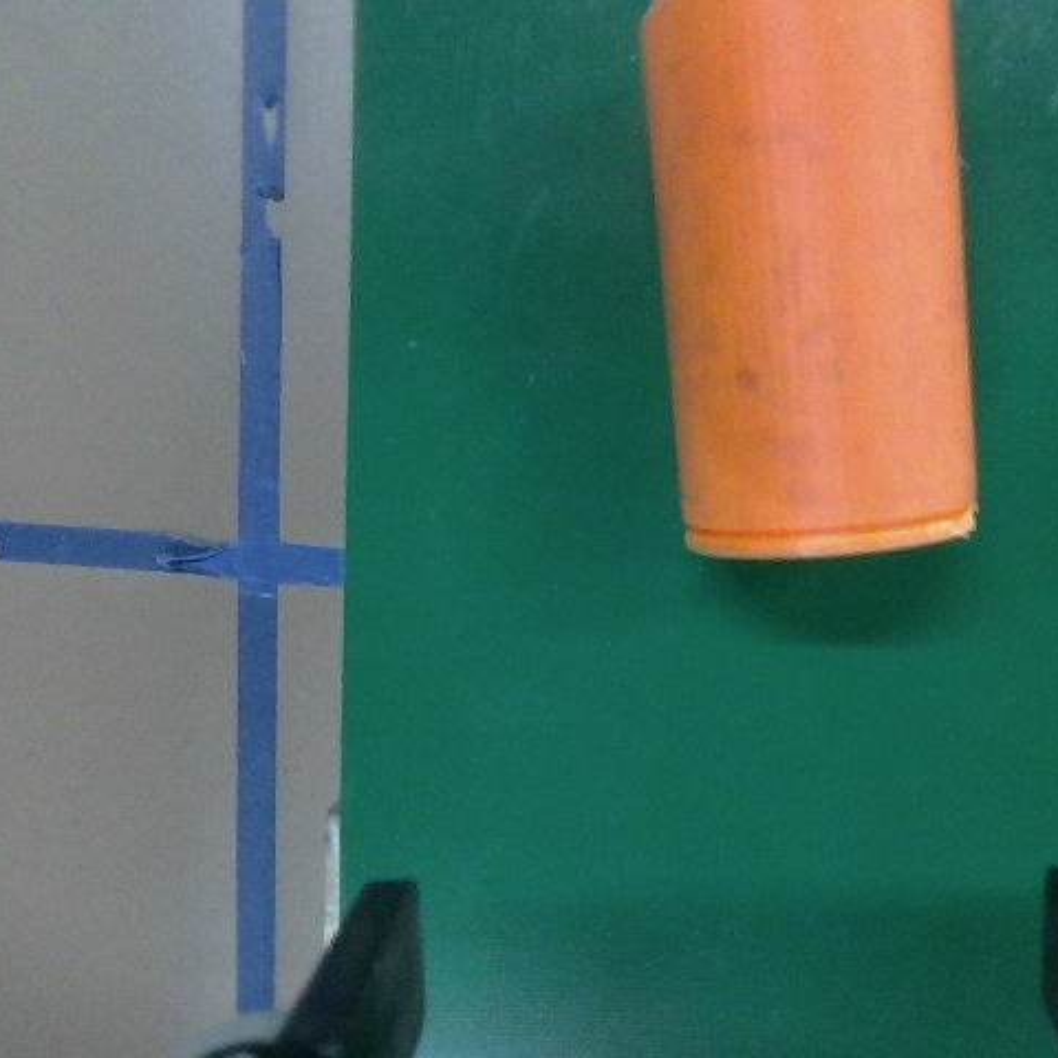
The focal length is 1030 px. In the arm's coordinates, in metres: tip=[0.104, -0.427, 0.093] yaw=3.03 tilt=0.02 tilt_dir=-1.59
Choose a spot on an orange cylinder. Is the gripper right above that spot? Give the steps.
Orange cylinder: at (805, 142)
Going straight down, the gripper lands at: (715, 829)
Gap right in the image ≈ 0.011 m
Gap up in the image ≈ 0.110 m
Image right, in the arm's axes = (cos(yaw), sin(yaw)) = (cos(3.03), sin(3.03)) = (-0.994, 0.111)
Image up, in the arm's axes = (-sin(yaw), cos(yaw)) = (-0.111, -0.994)
Move = gap right × image right + gap up × image up = 0.011 × (-0.994, 0.111) + 0.110 × (-0.111, -0.994) = (-0.023, -0.108) m
Target = tip + move = (0.104, -0.427) + (-0.023, -0.108) = (0.081, -0.535) m
Length of the move = √((-0.023)² + (-0.108)²) = 0.110 m
Lined up (within 0.02 m)? 0.110 ≥ 0.02, so no
